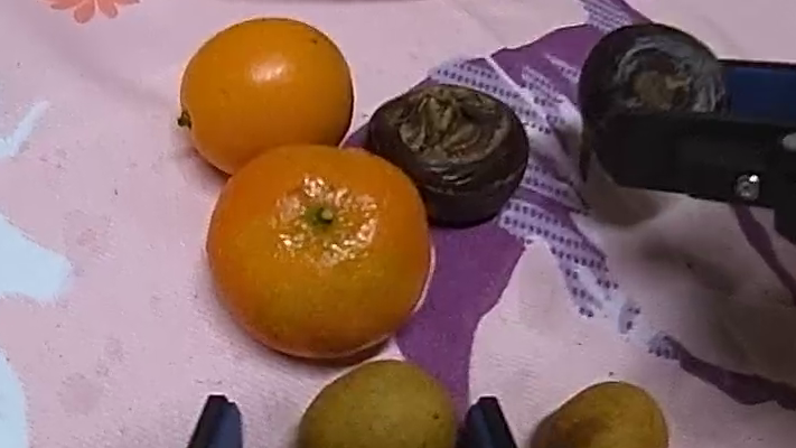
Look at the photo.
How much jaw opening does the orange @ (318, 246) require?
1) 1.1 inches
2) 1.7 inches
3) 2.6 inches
2
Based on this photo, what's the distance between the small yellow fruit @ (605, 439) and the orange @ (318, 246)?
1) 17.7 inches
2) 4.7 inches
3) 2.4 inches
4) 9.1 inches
3
